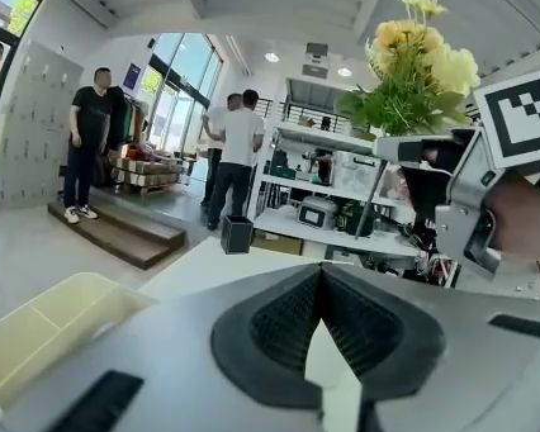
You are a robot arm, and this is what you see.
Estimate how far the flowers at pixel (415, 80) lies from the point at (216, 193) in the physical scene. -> 1.97m.
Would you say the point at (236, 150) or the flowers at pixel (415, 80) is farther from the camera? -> The point at (236, 150).
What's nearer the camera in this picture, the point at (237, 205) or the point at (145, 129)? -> The point at (237, 205).
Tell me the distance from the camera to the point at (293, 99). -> 1.69m.
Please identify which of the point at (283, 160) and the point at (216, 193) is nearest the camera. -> The point at (283, 160).
